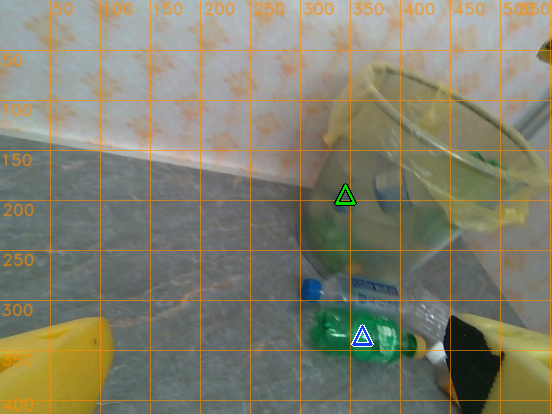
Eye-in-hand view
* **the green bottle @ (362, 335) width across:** 6.0 centimetres
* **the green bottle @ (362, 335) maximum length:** 14.7 centimetres
